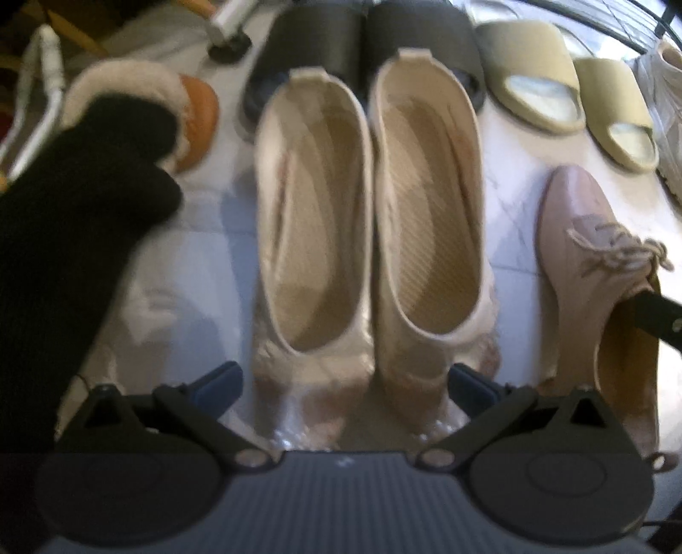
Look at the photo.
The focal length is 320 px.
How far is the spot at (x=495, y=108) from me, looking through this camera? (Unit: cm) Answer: 23.2 centimetres
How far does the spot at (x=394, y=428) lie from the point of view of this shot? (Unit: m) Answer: 0.199 metres
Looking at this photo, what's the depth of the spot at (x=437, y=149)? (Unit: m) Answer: 0.177 metres
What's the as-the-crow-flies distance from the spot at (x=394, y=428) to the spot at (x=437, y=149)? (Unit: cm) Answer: 18.5 centimetres
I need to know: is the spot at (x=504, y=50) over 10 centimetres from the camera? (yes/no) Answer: Yes
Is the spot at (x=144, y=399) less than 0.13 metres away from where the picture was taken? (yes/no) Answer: Yes
